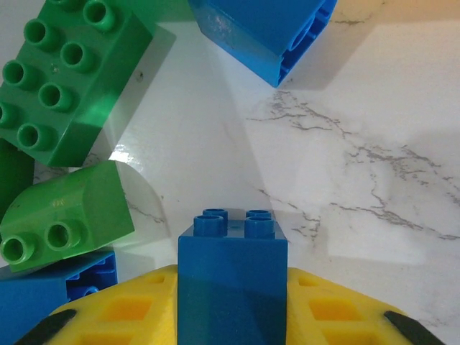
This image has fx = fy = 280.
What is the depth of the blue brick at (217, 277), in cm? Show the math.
True size ≈ 3.0 cm
Edge pixels: (178, 277), (286, 277)
Size in the image = 286 - 178 = 108 px
Distance = focal length * true size / size in the image = 280 * 3.0 / 108 = 7.8 cm
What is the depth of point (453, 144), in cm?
10.3
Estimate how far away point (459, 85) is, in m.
0.102
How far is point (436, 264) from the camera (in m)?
0.103
